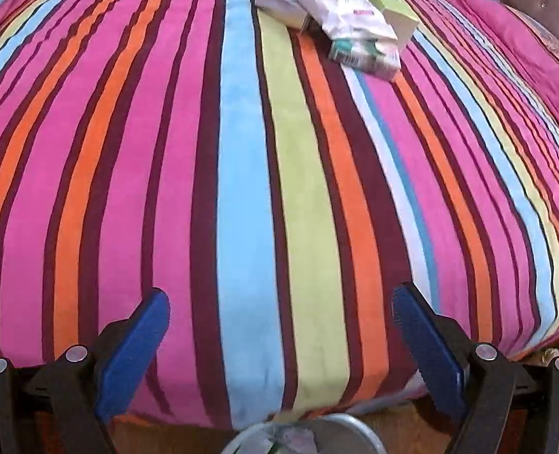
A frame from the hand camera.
Q1. Is the spot at column 155, row 246 more remote from the camera than the spot at column 39, row 48?
A1. no

Q2. Measure the spot at column 39, row 48 to the spot at column 188, row 418, straight line. Use a full sentence.
A2. Between the spot at column 39, row 48 and the spot at column 188, row 418, the distance is 367 millimetres.

Q3. Depth estimate for the spot at column 84, row 8, please. Use a full sentence.
A3. From the lens, the spot at column 84, row 8 is about 252 millimetres away.

Q4. Which has the larger depth value, the spot at column 383, row 126 or the spot at column 286, row 13? Use a full sentence.
A4. Of the spot at column 383, row 126 and the spot at column 286, row 13, the camera is farther from the spot at column 286, row 13.

Q5. Figure out the depth difference between the spot at column 415, row 235 and the closer spot at column 188, row 418
Use a full sentence.
A5. The difference in camera distance, the spot at column 415, row 235 minus the spot at column 188, row 418, is 31 millimetres.

Q6. The spot at column 286, row 13 and the spot at column 383, row 126: distance? Use a full sentence.
A6. Measured point to point, the spot at column 286, row 13 and the spot at column 383, row 126 are 174 millimetres apart.

Q7. Any idea how far the spot at column 155, row 246 is from the spot at column 415, row 235? Use a full sentence.
A7. The real-world distance between the spot at column 155, row 246 and the spot at column 415, row 235 is approximately 162 millimetres.

